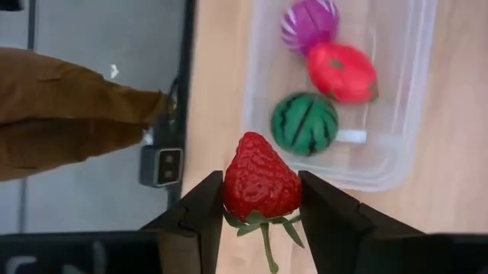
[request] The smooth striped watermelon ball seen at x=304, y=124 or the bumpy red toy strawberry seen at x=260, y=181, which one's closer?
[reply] The bumpy red toy strawberry sits closer.
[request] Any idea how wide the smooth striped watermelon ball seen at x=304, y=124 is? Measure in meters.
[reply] About 0.057 m across.
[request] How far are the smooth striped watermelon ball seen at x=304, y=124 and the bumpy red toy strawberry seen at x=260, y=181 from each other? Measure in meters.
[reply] About 0.126 m.
